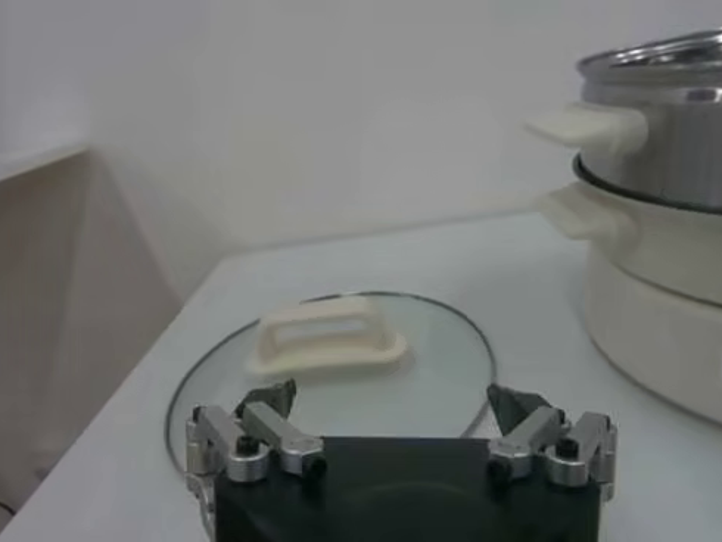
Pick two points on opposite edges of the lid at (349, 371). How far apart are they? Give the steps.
Physical size: about 28.9 cm
Edges: (176, 392), (492, 355)
Size in the image = sqrt((492 - 176)^2 + (392 - 355)^2) = 318 px
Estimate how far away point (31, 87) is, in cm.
66.8
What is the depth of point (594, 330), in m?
0.38
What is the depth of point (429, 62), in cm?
61.8
